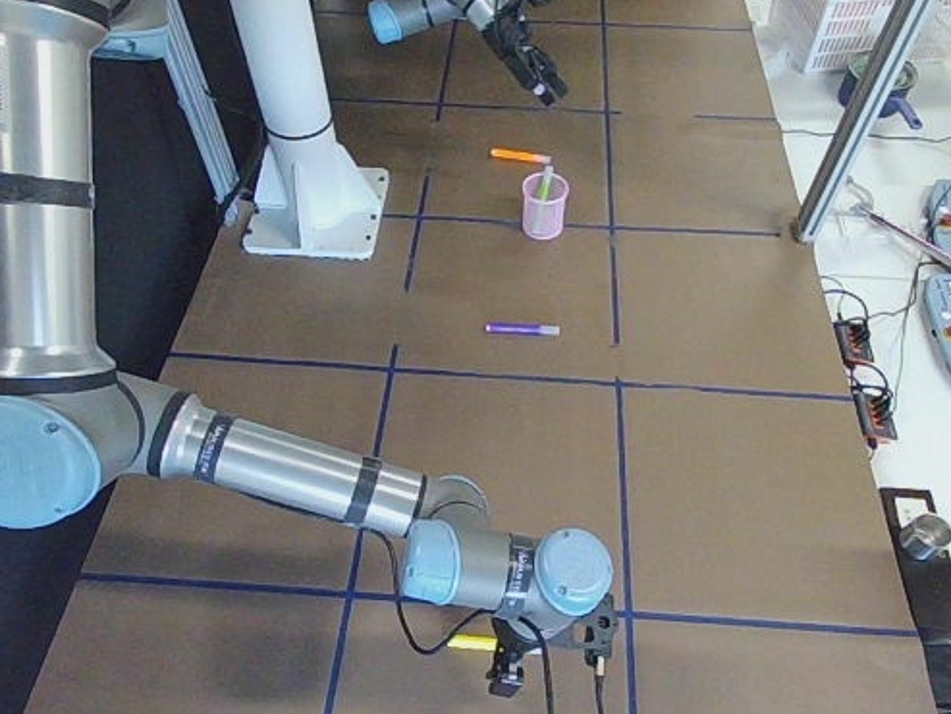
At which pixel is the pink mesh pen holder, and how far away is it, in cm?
(543, 207), 140.8 cm
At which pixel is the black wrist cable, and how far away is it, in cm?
(402, 628), 100.0 cm
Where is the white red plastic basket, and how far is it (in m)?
(834, 4), 1.801 m
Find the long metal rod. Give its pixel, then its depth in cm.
(890, 226), 159.1 cm
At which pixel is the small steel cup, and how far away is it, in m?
(923, 539), 1.078 m
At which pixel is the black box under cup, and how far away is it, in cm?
(934, 589), 106.5 cm
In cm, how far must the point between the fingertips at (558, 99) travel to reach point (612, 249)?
30.7
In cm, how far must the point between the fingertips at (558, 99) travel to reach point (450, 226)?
32.7
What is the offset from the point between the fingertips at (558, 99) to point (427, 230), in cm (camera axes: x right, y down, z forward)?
-25.0, 19.8, 16.7
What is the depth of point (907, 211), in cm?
164.8
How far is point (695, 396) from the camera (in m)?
1.222
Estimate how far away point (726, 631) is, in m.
0.992
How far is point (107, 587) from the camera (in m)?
1.027
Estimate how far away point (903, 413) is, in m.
1.327
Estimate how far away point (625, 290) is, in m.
1.365
